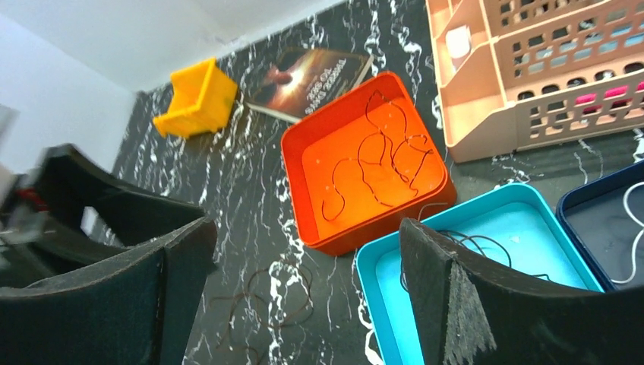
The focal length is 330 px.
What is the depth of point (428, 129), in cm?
42.6
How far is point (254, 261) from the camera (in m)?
0.490
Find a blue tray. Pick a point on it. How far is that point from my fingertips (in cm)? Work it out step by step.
Where the fingertips would meet: at (305, 225), depth ≈ 14.9 cm
Blue tray: at (600, 228), depth ≈ 29.5 cm
Forward = object depth − fingertip depth = 29.5 − 14.9 = 14.6 cm
Right of the fingertips ≈ 26.0 cm
Down from the fingertips ≈ 2.1 cm
Straight-line distance = √(forward² + right² + down²) = √(14.6² + 26.0² + 2.1²) = 29.9 cm
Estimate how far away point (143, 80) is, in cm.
90.3
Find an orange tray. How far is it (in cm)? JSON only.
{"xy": [323, 140], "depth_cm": 50.7}
